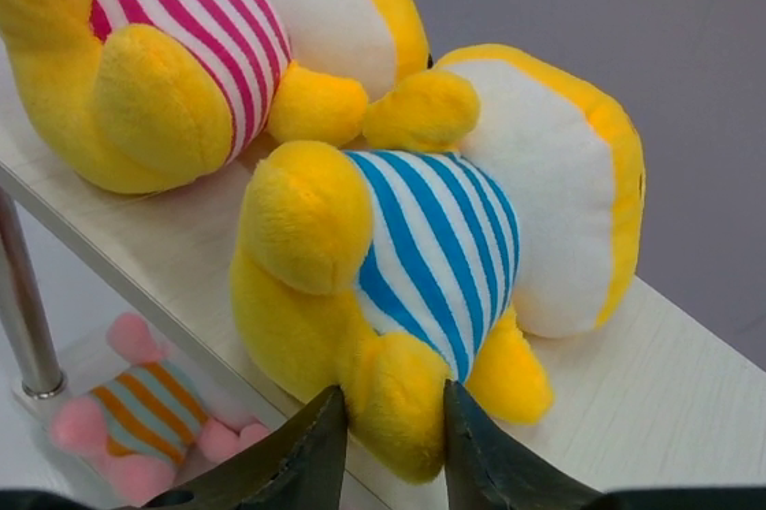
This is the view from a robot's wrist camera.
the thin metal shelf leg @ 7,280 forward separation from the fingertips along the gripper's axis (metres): 0.144
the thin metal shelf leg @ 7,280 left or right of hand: left
